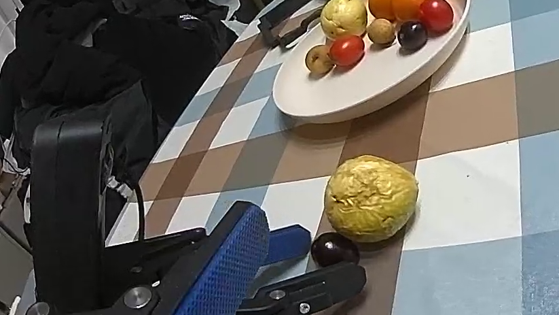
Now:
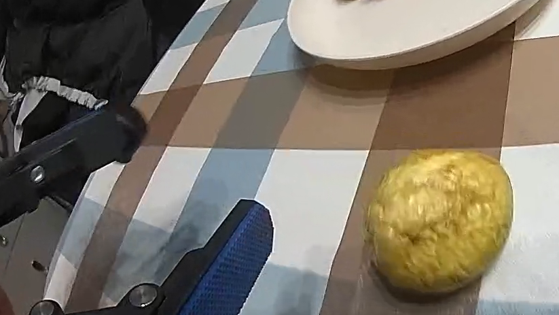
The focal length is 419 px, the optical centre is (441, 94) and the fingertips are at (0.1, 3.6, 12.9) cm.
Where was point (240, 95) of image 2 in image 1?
[239, 154]
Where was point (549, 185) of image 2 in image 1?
[447, 178]
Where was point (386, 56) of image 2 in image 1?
[343, 109]
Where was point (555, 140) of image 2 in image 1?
[451, 150]
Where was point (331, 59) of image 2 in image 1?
[306, 117]
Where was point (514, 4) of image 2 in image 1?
[427, 63]
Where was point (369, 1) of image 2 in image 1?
[332, 77]
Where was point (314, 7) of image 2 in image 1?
[292, 84]
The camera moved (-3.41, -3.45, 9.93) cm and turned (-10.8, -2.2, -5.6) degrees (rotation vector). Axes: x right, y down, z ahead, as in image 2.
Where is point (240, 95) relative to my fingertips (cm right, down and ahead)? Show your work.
Same point in image 1: (239, 154)
Lens distortion: too large to triangulate
Depth: about 29.8 cm
Right of the camera: about -15.6 cm
Down from the camera: about 0.1 cm
From the fingertips = (right, down, depth) - fingertips = (-15.6, 0.1, 29.8) - (0.1, 3.6, 12.9) = (-15.7, -3.5, 16.9) cm
Between the fingers? no
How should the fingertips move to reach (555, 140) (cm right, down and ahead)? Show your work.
Same point in image 1: (451, 150)
Lens distortion: small
Corrected for the turn = (451, 150) rotated by (10.8, 2.2, 5.6) degrees = (465, 72)
Shift in x = 465 - 555 = -90 px
Pixels from centre = 465 - 441 = 24 px
Depth = (focal length * move right - pixels from centre * move ahead) / shift = (419 * (-3.41) - 24 * 9.93) / (-90) = (-1428.79 - 238.32) / (-90) = -1667.11 / (-90) = 18.5 cm
Right of the camera: about 5.2 cm
Down from the camera: about 2.1 cm
From the fingertips = (right, down, depth) - fingertips = (5.2, 2.1, 18.5) - (0.1, 3.6, 12.9) = (5.1, -1.5, 5.6) cm
Between the fingers? no
